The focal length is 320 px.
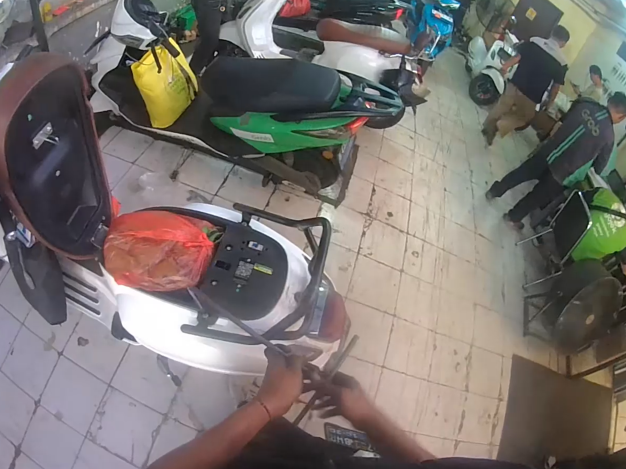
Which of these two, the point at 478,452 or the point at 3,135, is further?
the point at 478,452

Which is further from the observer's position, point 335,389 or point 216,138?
point 216,138

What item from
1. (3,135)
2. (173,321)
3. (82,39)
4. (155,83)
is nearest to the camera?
(3,135)

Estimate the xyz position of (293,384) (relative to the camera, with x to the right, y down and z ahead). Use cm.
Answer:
(-2.6, 22.6, 45.2)

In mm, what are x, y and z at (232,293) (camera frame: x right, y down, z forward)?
(-197, 146, 769)

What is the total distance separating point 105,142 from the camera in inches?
72.59

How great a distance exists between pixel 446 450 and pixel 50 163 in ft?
7.001

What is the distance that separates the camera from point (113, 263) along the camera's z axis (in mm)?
711

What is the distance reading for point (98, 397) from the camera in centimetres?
107.3

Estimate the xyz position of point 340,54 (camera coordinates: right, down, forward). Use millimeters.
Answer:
(226, -1273, 2040)

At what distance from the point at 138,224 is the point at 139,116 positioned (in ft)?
3.603

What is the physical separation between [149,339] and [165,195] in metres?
0.952

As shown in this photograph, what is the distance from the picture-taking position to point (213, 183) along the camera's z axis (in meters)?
1.867

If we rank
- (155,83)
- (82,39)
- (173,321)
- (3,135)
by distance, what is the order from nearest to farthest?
(3,135), (173,321), (155,83), (82,39)

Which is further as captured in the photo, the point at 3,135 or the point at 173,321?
the point at 173,321

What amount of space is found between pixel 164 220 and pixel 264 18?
1846mm

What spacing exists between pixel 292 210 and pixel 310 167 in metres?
0.302

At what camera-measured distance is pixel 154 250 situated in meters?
0.766

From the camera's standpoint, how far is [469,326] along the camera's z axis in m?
1.843

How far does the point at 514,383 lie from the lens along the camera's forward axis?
1611mm

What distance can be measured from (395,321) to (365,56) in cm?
185.1

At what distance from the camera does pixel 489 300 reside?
2.013 metres

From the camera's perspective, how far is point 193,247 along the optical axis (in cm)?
79.7
